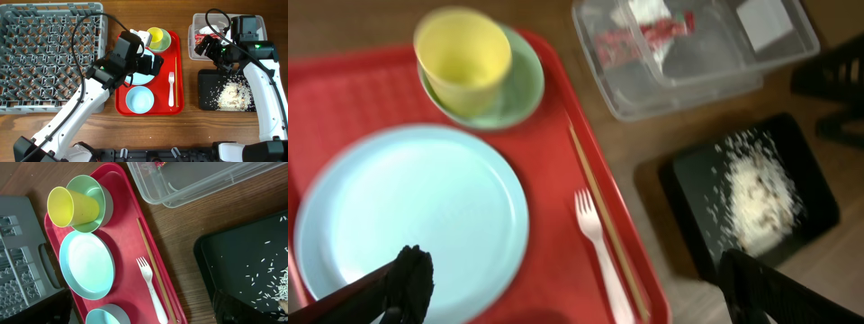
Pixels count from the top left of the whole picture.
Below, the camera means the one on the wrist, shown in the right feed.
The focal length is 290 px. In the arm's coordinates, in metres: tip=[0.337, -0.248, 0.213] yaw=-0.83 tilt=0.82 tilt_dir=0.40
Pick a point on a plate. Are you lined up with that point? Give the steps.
Plate: at (414, 216)
Where the gripper would land if lowered straight down: (502, 256)
Offset right in the image ≈ -0.085 m
Offset up in the image ≈ 0.036 m
Image right, in the arm's axes = (cos(yaw), sin(yaw)) = (cos(-0.83), sin(-0.83)) = (0.675, -0.738)
Image up, in the arm's axes = (-sin(yaw), cos(yaw)) = (0.738, 0.675)
Move = offset right × image right + offset up × image up = -0.085 × (0.675, -0.738) + 0.036 × (0.738, 0.675) = (-0.031, 0.087) m
New position = tip + move = (0.337, -0.248) + (-0.031, 0.087) = (0.306, -0.161) m
Distance to move = √((-0.031)² + 0.087²) = 0.092 m
Lined up (within 0.02 m)? 0.092 ≥ 0.02, so no
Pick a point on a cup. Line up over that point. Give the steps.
Cup: at (463, 50)
Where the gripper would land if lowered straight down: (502, 256)
Offset right in the image ≈ -0.057 m
Offset up in the image ≈ 0.188 m
Image right, in the arm's axes = (cos(yaw), sin(yaw)) = (cos(-0.83), sin(-0.83)) = (0.675, -0.738)
Image up, in the arm's axes = (-sin(yaw), cos(yaw)) = (0.738, 0.675)
Move = offset right × image right + offset up × image up = -0.057 × (0.675, -0.738) + 0.188 × (0.738, 0.675) = (0.100, 0.169) m
New position = tip + move = (0.337, -0.248) + (0.100, 0.169) = (0.437, -0.079) m
Distance to move = √(0.100² + 0.169²) = 0.196 m
Lined up before the move (within 0.02 m)? 0.196 ≥ 0.02, so no
